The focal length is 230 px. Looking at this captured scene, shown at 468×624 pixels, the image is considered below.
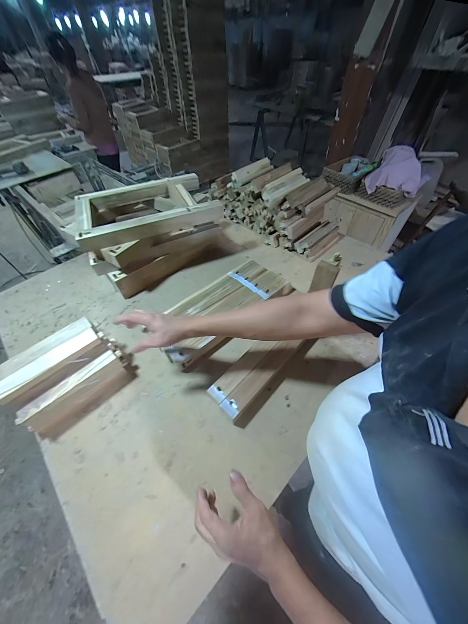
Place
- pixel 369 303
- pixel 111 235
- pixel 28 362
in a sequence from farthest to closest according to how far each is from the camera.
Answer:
1. pixel 111 235
2. pixel 28 362
3. pixel 369 303

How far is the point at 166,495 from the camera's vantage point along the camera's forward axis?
46.1 cm

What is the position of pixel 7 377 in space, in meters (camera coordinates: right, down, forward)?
(-0.489, 0.141, 0.484)

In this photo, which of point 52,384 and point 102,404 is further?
point 102,404

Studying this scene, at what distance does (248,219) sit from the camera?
3.344 ft

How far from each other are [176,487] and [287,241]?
84.6 centimetres

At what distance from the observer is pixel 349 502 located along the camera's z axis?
0.27m

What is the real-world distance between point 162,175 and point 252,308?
1683 millimetres

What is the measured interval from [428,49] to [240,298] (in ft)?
5.29

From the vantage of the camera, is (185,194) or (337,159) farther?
(337,159)

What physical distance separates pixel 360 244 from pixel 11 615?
1999 millimetres

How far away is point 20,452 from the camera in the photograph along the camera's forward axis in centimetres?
121.6

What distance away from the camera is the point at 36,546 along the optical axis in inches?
38.64

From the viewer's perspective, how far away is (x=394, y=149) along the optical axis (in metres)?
1.36

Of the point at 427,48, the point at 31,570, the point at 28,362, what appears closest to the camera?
the point at 28,362

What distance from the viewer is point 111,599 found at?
37.6 centimetres

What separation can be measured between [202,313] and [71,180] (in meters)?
1.61

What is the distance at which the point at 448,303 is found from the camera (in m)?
0.23

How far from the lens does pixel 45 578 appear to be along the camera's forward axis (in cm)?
92.4

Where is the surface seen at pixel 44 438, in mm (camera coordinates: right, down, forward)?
(-443, 294, 525)

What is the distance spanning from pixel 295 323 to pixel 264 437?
289mm

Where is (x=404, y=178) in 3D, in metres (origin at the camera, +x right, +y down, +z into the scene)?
(0.978, -0.768, 1.303)

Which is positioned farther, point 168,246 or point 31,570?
point 31,570
